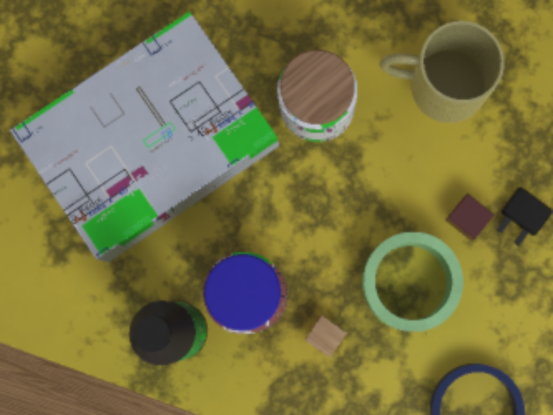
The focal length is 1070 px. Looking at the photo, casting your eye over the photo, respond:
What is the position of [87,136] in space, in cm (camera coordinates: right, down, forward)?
(-18.5, -6.9, 105.8)

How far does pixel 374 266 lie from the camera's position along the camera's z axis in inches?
41.24

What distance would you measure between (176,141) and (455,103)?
0.274m

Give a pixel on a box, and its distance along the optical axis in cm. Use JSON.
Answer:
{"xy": [145, 138], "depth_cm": 105.6}

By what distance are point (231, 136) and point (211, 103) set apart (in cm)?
3.9

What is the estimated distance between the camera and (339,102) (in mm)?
1011

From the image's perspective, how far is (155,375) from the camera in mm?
1093

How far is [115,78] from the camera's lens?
106.3 cm

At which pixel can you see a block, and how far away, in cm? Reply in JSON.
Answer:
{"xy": [326, 336], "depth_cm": 105.8}

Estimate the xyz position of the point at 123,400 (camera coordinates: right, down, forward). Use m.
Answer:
(-0.260, 0.330, 1.859)

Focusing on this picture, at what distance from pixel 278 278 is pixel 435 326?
181 millimetres

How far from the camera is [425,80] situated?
100.5 cm

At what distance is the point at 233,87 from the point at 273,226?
0.151 meters

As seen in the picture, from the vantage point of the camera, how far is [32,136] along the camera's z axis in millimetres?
1060

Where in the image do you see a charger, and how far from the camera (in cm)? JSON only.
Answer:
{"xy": [525, 214], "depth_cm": 107.9}

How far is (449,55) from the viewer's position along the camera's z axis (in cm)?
111.0

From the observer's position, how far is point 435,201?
110.0 centimetres
